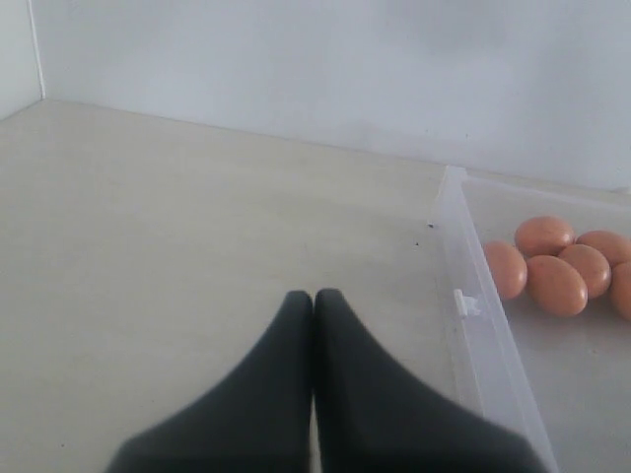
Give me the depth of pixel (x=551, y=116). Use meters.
around 0.405 m
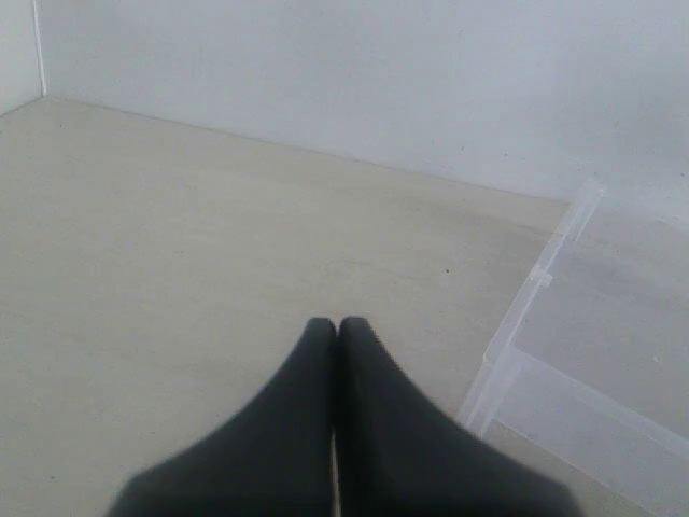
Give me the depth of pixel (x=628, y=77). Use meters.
around 0.467 m
